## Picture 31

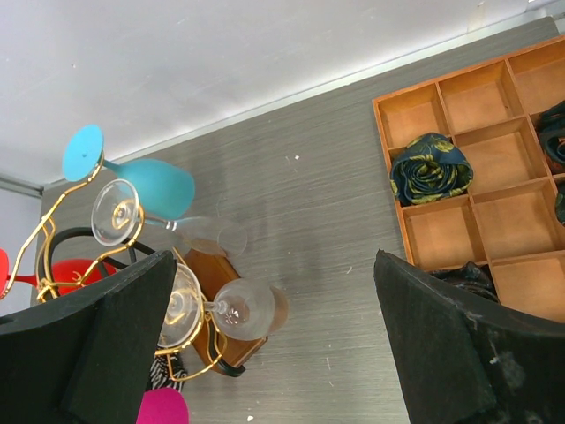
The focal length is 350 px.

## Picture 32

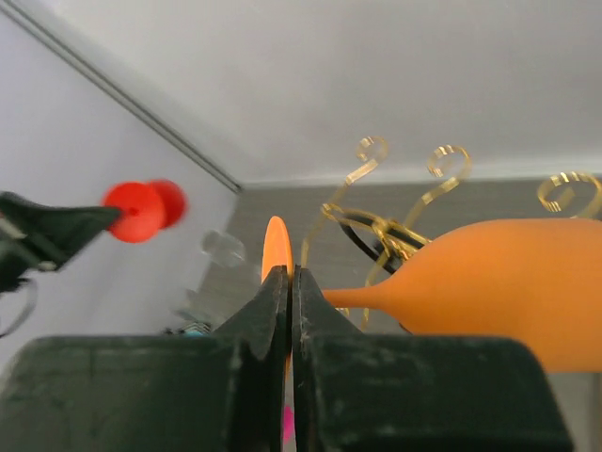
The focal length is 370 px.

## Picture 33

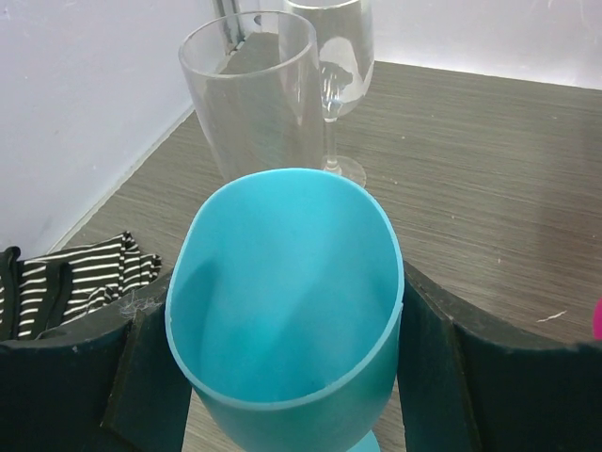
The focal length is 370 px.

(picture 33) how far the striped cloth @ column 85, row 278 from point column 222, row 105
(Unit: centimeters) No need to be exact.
26 centimeters.
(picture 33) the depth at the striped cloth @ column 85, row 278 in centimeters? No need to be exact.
32 centimeters.
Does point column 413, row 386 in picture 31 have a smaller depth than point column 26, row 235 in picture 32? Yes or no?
Yes.
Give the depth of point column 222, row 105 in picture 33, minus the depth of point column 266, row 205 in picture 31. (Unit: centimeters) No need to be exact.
-46 centimeters.
